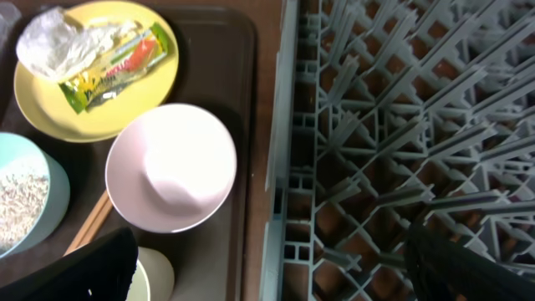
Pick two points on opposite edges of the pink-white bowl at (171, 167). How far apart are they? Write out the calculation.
Real size ≈ 12.0 cm
Edge pixels: (123, 217), (220, 120)
Size in the image = √((220 - 123)² + (217 - 120)²) = 137 px
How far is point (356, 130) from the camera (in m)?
0.289
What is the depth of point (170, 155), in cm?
28.8
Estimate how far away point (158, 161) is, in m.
0.286
